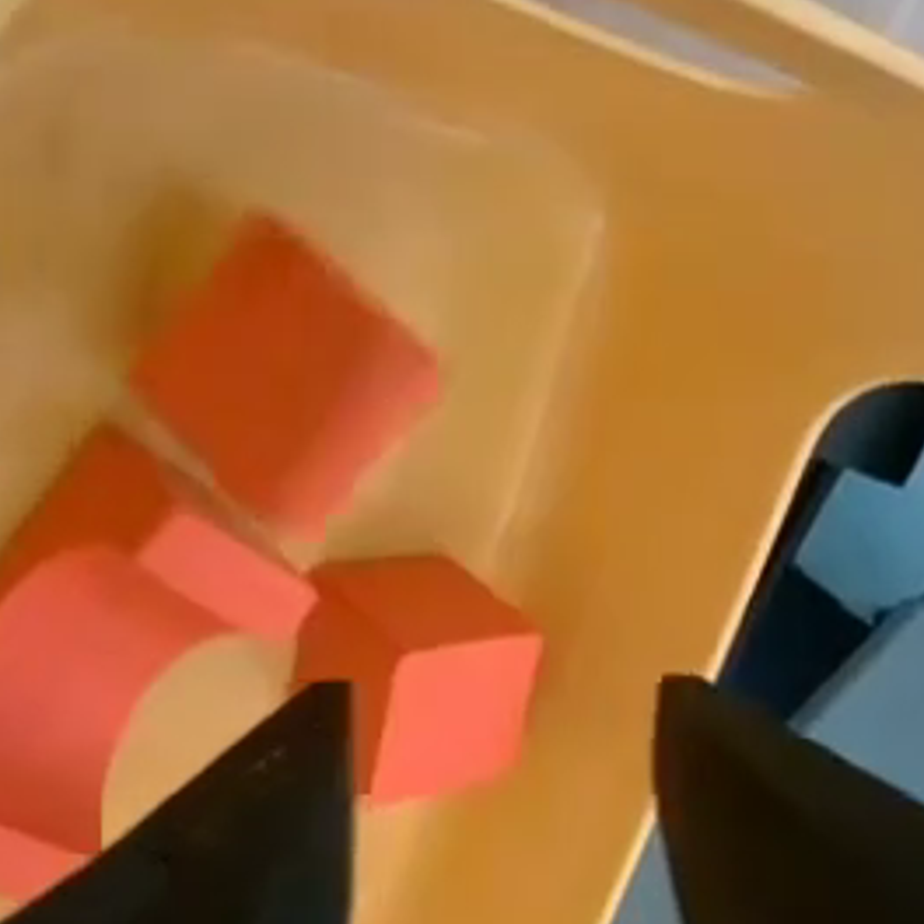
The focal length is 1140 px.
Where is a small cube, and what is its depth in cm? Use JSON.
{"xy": [425, 670], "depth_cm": 18.4}
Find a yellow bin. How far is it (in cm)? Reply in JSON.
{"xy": [733, 358], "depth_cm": 18.5}
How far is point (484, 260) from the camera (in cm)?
19.0
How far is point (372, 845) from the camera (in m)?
0.216
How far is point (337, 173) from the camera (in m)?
0.169
